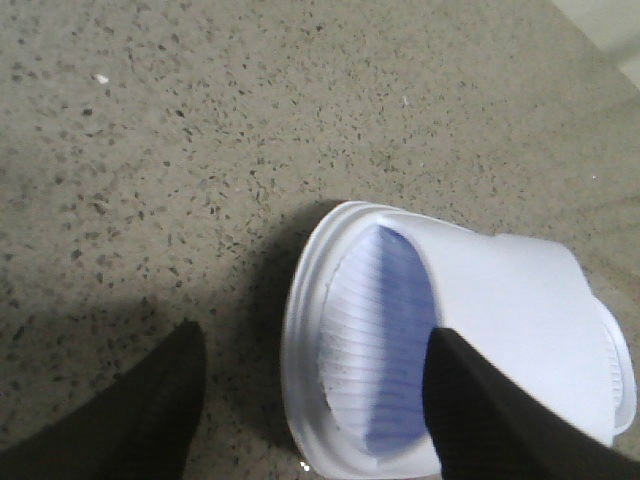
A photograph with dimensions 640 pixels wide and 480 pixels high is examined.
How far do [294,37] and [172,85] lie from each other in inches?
2.69

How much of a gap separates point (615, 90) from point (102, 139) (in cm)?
50.4

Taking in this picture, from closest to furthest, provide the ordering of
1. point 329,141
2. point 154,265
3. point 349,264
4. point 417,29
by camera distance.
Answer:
point 154,265 < point 349,264 < point 329,141 < point 417,29

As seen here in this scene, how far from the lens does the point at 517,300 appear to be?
0.179 meters

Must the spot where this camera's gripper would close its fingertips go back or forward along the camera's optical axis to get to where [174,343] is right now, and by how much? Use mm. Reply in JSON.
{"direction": "back", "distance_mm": 18}

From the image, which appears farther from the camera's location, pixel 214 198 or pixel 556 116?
pixel 556 116

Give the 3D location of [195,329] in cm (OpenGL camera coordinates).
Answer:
(-2.7, -2.4, -10.7)

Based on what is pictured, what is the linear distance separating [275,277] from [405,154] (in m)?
0.104

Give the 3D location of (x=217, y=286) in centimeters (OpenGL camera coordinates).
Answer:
(-3.3, -2.1, -15.9)

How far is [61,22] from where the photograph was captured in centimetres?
14.9

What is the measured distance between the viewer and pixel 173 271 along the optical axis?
0.151 metres

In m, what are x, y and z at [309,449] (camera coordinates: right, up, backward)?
(-0.003, -0.064, -0.139)

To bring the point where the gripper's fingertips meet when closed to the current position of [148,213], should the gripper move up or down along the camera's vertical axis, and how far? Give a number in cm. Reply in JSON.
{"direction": "up", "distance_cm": 3.5}

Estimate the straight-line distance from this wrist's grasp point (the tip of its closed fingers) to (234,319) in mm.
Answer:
52

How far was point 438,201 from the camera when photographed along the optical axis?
9.89 inches

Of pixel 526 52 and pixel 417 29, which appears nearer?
pixel 417 29

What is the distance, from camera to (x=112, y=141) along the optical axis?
0.491 feet

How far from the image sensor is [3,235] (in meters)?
0.125

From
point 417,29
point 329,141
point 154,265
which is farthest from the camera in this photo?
point 417,29

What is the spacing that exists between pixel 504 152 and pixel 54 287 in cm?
26.4

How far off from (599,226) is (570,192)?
4.5 centimetres

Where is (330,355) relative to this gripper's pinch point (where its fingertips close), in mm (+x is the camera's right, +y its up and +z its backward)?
(3, -8, -33)

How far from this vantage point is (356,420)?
0.149 metres

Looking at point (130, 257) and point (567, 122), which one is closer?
point (130, 257)

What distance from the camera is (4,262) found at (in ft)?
0.406

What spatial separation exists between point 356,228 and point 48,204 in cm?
9.2

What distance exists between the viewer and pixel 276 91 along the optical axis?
198 mm
